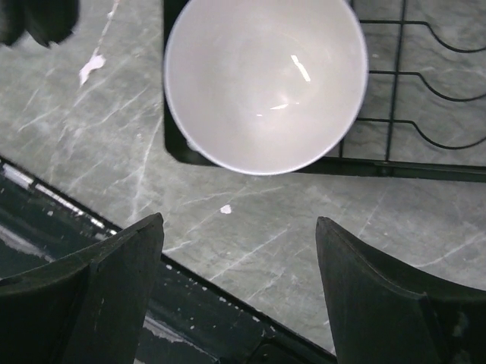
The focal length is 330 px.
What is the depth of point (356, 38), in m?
0.18
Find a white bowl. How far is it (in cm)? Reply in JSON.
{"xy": [265, 57], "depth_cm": 25.4}
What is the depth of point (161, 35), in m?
0.28
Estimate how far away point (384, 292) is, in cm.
6.9
